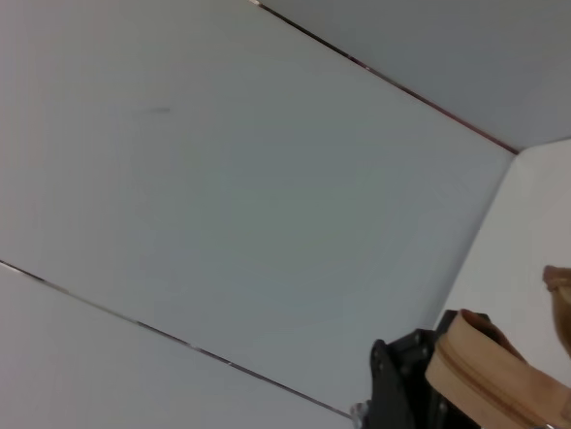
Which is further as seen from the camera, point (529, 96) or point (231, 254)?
point (231, 254)

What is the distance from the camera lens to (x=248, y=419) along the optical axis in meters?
0.708

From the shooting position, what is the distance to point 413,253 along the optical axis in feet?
2.422

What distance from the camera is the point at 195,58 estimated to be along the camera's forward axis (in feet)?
2.213

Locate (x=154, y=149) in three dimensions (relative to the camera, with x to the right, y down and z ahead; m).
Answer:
(-0.148, -0.073, 0.671)

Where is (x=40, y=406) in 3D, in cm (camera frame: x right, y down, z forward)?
(-27.1, 21.2, 66.2)

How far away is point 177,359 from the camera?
688mm

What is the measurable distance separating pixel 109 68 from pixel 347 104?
27.6cm

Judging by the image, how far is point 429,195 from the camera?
2.421ft

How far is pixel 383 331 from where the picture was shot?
0.736m

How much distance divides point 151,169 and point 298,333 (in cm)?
26.1

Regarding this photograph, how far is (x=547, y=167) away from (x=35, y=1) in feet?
1.933

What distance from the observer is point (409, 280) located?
73.9cm

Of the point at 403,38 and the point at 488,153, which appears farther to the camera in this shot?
the point at 488,153

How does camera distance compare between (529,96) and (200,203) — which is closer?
(529,96)

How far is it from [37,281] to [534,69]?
0.555m

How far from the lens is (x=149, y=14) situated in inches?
26.08

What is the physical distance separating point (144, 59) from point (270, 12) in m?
0.155

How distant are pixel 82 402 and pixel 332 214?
0.356m

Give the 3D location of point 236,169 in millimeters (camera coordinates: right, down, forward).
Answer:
(-58, -53, 690)

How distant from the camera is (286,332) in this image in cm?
71.2
